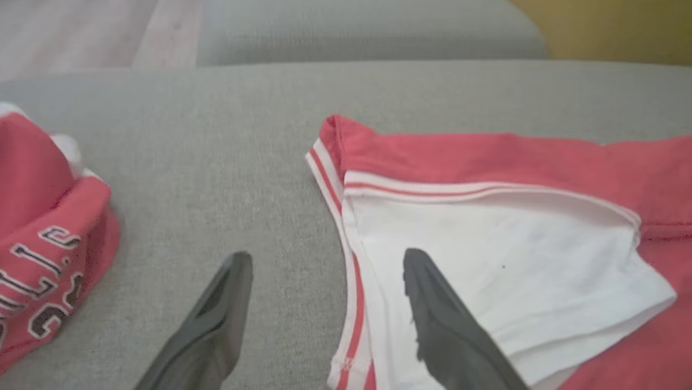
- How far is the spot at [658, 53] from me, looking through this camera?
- 63.4 centimetres
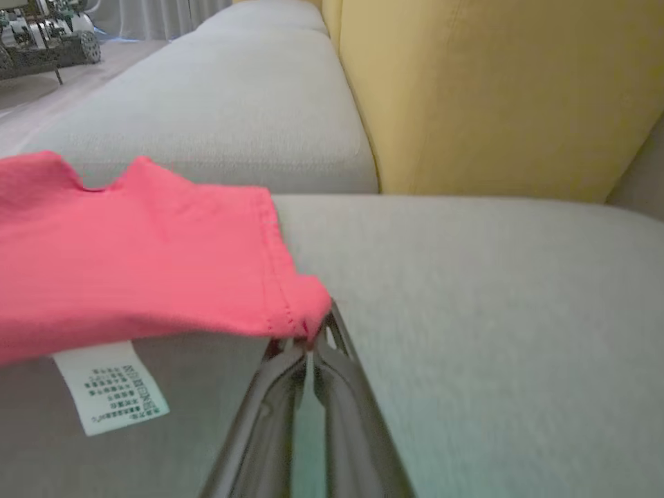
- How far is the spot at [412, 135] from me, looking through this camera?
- 43.8 centimetres
